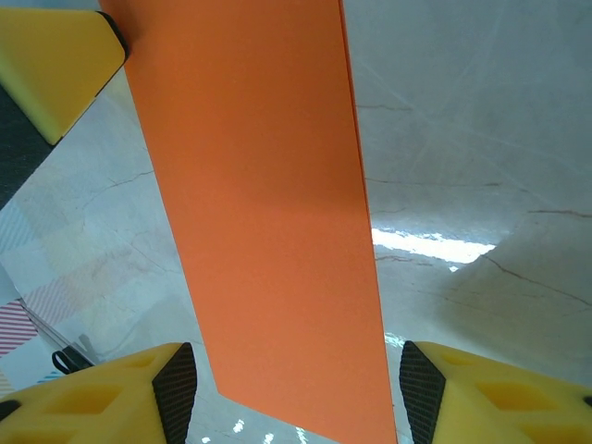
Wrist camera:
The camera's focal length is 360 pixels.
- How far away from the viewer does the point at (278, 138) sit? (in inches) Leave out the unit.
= 4.1
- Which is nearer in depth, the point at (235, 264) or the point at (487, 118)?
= point at (487, 118)
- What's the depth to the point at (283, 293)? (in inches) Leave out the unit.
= 5.4
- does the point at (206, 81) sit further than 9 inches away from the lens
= no
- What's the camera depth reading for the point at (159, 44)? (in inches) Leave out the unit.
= 4.6
